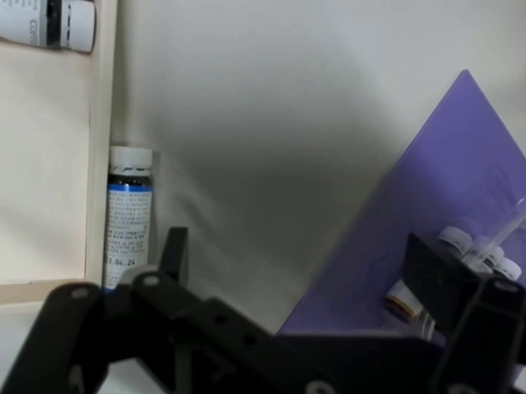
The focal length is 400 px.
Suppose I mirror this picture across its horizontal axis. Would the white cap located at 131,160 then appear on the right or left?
left
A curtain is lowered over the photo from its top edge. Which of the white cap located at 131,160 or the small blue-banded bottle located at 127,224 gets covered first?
the white cap
